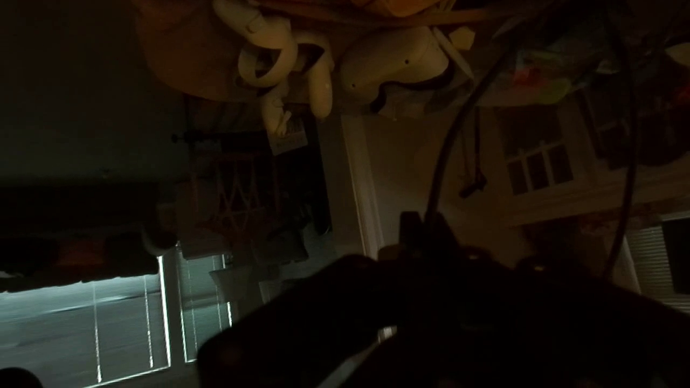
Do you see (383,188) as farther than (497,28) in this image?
Yes

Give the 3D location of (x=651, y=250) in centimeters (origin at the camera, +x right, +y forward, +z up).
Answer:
(161.9, 211.2, -29.2)

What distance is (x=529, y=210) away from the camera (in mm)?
2165

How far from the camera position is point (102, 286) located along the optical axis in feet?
13.045

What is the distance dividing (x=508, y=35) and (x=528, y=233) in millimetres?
2063

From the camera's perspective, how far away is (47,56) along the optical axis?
154.3cm

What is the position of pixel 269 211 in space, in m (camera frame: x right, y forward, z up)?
(-0.409, 2.065, -0.083)

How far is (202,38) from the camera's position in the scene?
566mm

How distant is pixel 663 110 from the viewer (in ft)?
5.270

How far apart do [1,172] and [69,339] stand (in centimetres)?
189.9

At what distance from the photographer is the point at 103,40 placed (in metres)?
1.488

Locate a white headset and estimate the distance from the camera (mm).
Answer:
(393, 57), 579 mm

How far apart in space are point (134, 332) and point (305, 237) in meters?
2.009

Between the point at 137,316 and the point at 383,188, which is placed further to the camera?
the point at 137,316

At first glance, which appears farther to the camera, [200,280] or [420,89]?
[200,280]

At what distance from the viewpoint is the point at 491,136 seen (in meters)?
2.220

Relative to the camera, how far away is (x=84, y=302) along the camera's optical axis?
3880 millimetres

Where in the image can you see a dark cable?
(442,155)

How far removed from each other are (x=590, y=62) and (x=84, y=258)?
4200 mm
